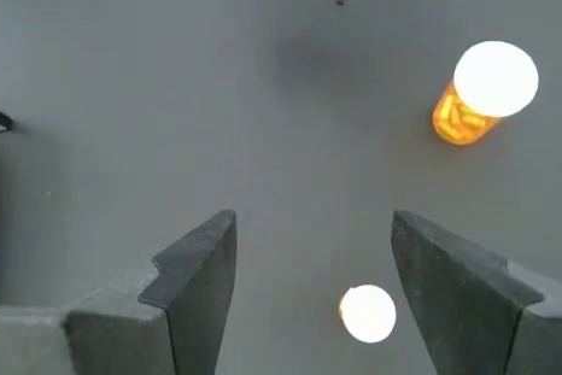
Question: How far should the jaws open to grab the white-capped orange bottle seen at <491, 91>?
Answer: Looks like 4.5 cm.

